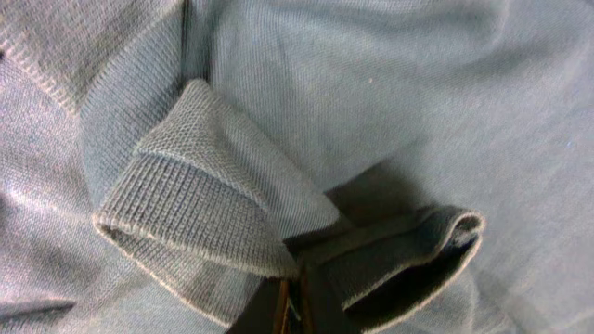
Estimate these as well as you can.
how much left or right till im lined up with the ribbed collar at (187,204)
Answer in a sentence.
To line the gripper up with the ribbed collar at (187,204), it needs to move 3.0 centimetres to the left.
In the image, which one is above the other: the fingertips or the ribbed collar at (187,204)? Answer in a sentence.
In the image, the ribbed collar at (187,204) is above the fingertips.
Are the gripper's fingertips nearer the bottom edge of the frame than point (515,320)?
No.
